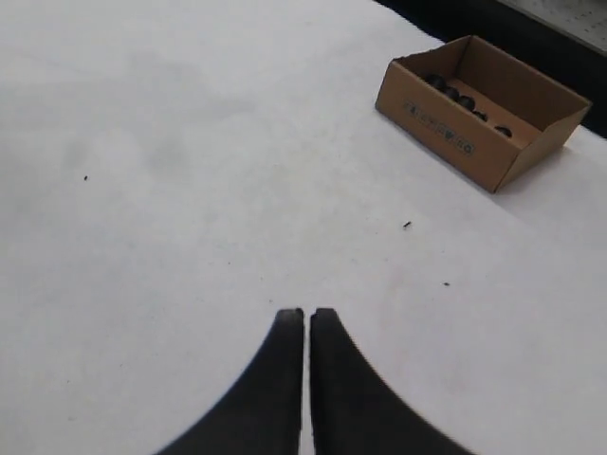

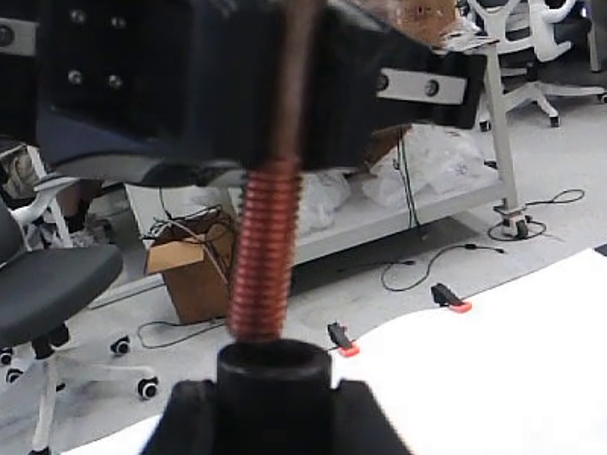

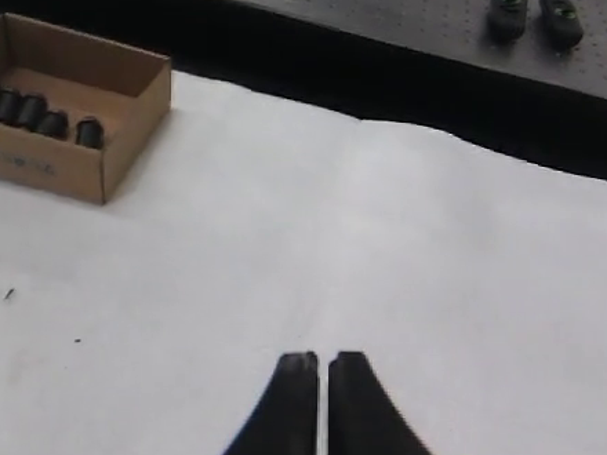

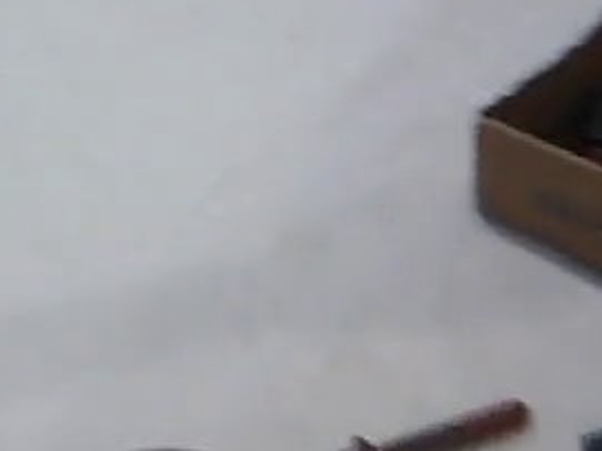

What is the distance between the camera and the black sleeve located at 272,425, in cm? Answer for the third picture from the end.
10.6 centimeters
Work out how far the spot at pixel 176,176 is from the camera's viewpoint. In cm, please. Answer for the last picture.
57.0 centimeters
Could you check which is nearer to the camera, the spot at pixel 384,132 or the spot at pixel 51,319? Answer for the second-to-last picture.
the spot at pixel 51,319
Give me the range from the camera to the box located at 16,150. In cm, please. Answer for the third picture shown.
48.0 centimeters
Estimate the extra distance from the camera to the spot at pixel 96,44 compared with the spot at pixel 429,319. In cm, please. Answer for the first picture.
13.6 centimeters
